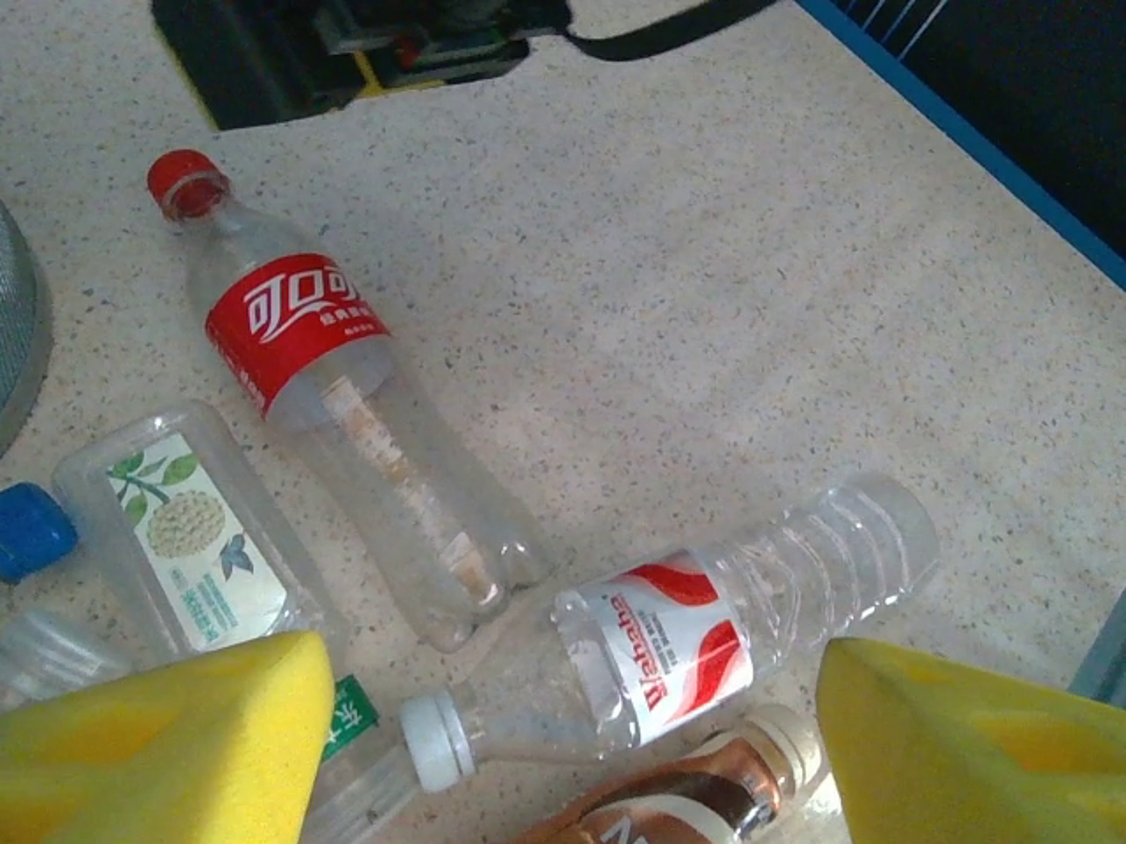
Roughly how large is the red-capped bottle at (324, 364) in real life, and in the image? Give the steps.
Real size ≈ 24.2 cm
Opposite edges: (172, 151), (501, 612)
Apparent size = sqrt((501 - 172)^2 + (612 - 151)^2) = 566 px
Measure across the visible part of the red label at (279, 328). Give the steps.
Real size ≈ 5.7 cm
Opposite edges: (227, 362), (349, 283)
Apparent size = sqrt((349 - 227)^2 + (362 - 283)^2) = 145 px
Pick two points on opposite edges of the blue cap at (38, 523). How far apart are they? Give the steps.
Real size ≈ 2.8 cm
Opposite edges: (38, 487), (38, 568)
Apparent size = 568 - 487 = 81 px
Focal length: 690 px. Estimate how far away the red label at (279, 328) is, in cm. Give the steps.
Distance from the camera = focal length * real size / apparent size = 690 * 5.7 / 145 = 27.1 cm
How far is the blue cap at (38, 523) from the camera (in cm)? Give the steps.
Distance from the camera = focal length * real size / apparent size = 690 * 2.8 / 81 = 23.9 cm
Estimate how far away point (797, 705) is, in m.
0.30
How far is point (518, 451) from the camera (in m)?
0.32
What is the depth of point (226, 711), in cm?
6.8
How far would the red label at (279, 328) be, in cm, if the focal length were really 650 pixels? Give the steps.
Distance from the camera = focal length * real size / apparent size = 650 * 5.7 / 145 = 25.6 cm
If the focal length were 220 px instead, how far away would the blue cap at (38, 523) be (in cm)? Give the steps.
Distance from the camera = focal length * real size / apparent size = 220 * 2.8 / 81 = 7.6 cm
